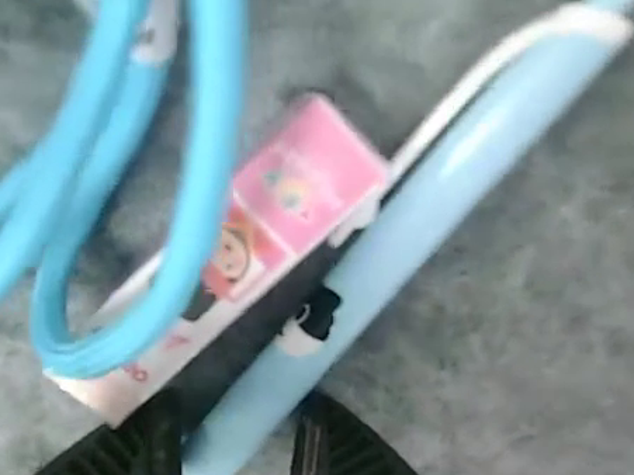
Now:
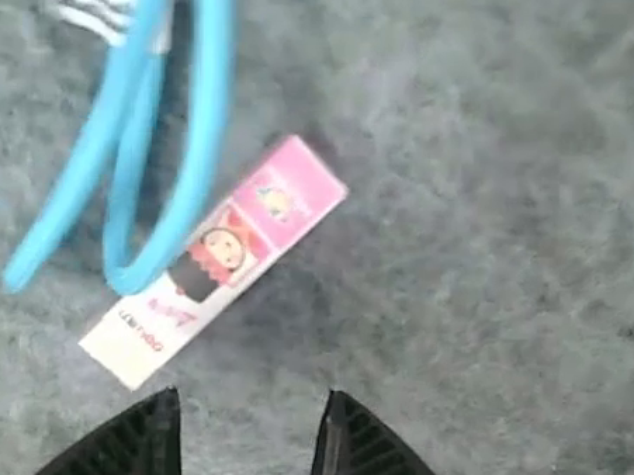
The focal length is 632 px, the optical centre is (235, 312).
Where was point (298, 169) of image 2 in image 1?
[323, 145]
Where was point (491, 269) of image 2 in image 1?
[579, 242]
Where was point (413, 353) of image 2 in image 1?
[477, 350]
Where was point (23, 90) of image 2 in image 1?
out of view
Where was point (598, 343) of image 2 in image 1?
out of view
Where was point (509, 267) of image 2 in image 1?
[603, 238]
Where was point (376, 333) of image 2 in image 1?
[429, 329]
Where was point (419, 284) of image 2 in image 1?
[485, 266]
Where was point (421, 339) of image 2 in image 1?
[486, 333]
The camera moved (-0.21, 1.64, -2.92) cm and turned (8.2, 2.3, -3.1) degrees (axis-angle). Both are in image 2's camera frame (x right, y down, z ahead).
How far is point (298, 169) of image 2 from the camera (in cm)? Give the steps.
Same point in image 1: (323, 145)
Lens distortion: small
With the camera's turn undone = (323, 145) rotated by (-8.2, -2.3, 3.1) degrees = (301, 244)
Shift in y = 244 − 169 = 75 px
Pixels from centre = 244 − 312 = -68 px
Depth = (focal length × move down − pixels from centre × move ahead) / shift = (632 × 1.64 − (-68) × (-2.92)) / 75 = (1036.48 − 198.56) / 75 = 837.92 / 75 = 11.2 cm
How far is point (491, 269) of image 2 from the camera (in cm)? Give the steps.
Same point in image 1: (579, 242)
Lens distortion: small
With the camera's turn undone = (579, 242) rotated by (-8.2, -2.3, 3.1) degrees = (546, 351)
Shift in y = 351 − 269 = 82 px
Pixels from centre = 351 − 312 = 39 px
Depth = (focal length × move down − pixels from centre × move ahead) / shift = (632 × 1.64 − 39 × (-2.92)) / 82 = (1036.48 − (-113.88)) / 82 = 1150.36 / 82 = 14.0 cm
